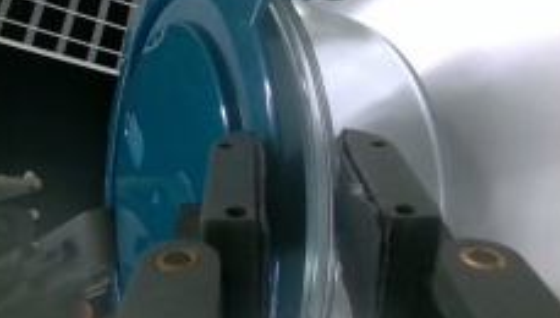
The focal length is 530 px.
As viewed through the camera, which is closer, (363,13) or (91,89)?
(363,13)

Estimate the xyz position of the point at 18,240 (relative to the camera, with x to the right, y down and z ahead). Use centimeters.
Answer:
(-15.1, 4.7, 29.9)

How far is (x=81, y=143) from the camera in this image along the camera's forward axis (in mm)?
1376

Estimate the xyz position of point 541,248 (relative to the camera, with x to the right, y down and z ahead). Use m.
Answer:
(0.068, 0.023, 0.143)

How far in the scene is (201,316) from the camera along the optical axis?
0.192 feet

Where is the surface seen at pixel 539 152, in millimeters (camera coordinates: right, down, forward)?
(71, -2, 151)

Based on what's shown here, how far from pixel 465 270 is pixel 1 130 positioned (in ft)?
4.677

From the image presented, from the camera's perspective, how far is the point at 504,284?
6.4cm

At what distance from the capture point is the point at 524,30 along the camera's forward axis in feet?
0.542

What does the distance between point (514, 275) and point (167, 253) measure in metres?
0.043

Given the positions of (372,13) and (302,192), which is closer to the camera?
(302,192)

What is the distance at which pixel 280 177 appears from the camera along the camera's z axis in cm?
10.0

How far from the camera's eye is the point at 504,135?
0.533 ft

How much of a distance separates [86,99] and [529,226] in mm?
1404

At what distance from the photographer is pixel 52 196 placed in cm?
131.0

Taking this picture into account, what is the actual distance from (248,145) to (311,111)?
0.048ft

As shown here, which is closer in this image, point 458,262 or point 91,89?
point 458,262

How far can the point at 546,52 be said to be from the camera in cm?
15.6

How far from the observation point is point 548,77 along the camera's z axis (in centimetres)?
15.4

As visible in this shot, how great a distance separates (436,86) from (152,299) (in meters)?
0.157

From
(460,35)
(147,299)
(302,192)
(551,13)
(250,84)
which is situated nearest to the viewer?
(147,299)

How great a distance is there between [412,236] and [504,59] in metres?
0.116

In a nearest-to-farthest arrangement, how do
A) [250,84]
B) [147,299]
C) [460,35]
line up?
[147,299], [250,84], [460,35]
